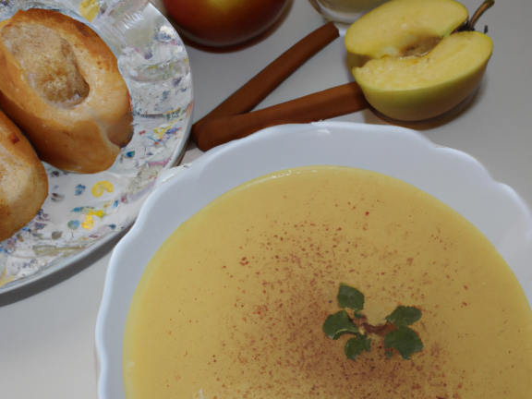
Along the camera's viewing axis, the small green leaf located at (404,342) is 28 cm out.
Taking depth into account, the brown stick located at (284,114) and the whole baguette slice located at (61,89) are 10 cm apart.
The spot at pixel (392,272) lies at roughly 29 cm from the camera.
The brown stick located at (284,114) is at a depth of 31 cm.
